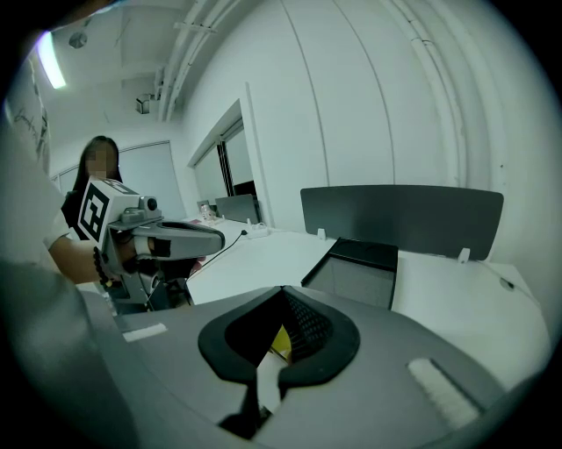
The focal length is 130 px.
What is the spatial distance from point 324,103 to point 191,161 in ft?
8.377

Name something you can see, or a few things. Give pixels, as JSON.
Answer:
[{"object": "drawer", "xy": [280, 342]}]

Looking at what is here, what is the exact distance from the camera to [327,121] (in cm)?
51.9

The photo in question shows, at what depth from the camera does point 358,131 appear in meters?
0.454

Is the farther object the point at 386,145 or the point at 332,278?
the point at 386,145

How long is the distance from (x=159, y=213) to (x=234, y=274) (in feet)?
1.309

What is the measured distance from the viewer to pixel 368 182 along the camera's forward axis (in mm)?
513

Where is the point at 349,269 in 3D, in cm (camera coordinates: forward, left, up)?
(32.7, -18.3, -12.9)

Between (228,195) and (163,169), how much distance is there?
1795 mm

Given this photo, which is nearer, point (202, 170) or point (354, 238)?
point (354, 238)

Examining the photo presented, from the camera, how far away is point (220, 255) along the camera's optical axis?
66.1 centimetres

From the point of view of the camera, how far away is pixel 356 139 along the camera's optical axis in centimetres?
47.7

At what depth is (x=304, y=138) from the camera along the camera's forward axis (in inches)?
24.78

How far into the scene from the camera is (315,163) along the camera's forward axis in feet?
2.109

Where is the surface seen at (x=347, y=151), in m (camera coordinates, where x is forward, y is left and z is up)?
(0.521, -0.291, 0.322)

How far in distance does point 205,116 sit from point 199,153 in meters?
0.695

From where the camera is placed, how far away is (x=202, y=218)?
6.034 feet

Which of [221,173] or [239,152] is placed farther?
[221,173]
